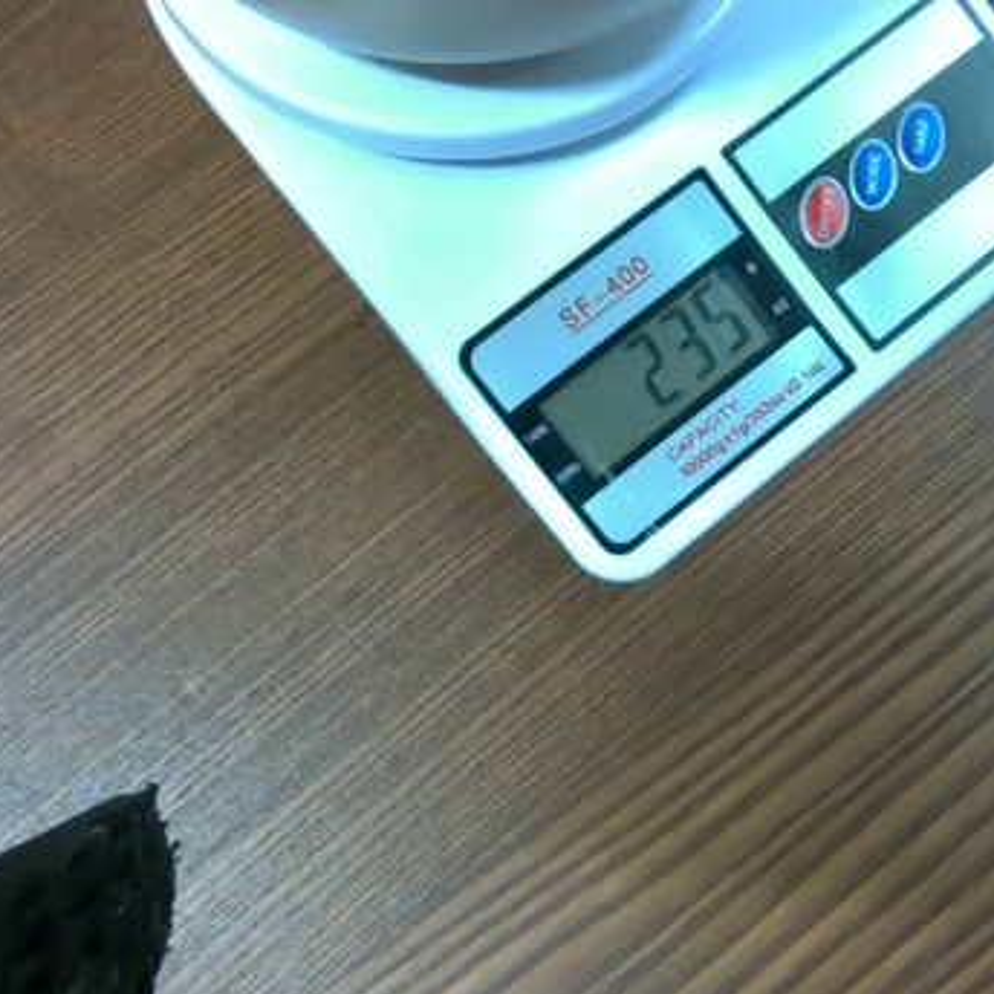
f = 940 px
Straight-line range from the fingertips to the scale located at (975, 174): 177 mm.
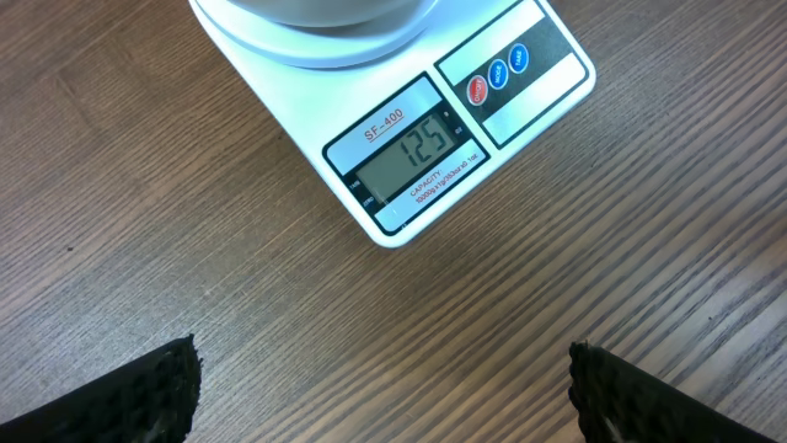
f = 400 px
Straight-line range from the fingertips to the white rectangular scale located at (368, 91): 143 mm.
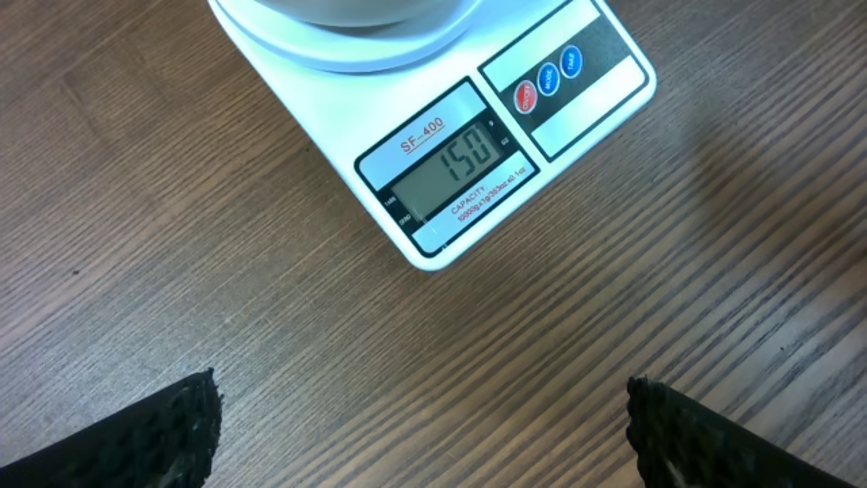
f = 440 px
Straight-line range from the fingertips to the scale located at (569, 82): 170 mm.
